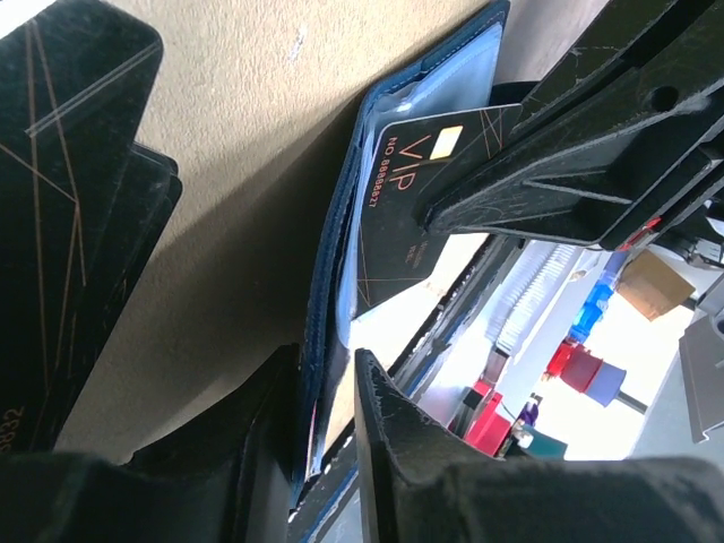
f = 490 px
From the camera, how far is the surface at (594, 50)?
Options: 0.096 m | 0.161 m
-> 0.161 m
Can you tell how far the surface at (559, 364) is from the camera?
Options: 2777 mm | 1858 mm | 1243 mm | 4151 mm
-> 2777 mm
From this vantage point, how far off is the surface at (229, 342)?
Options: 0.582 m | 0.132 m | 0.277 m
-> 0.132 m
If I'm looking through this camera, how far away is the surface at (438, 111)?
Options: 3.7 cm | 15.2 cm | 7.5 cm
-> 15.2 cm
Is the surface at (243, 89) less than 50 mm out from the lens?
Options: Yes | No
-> No
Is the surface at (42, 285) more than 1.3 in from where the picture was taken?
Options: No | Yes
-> Yes
